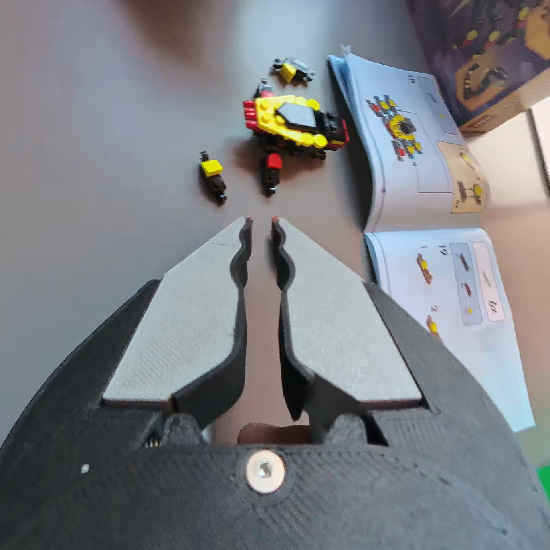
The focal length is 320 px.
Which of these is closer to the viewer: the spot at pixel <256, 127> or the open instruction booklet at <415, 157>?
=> The spot at pixel <256, 127>
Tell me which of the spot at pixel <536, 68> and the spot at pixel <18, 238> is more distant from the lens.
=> The spot at pixel <536, 68>
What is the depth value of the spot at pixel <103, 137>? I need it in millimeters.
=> 153 mm
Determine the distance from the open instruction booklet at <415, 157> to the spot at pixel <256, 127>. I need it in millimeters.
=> 107 mm
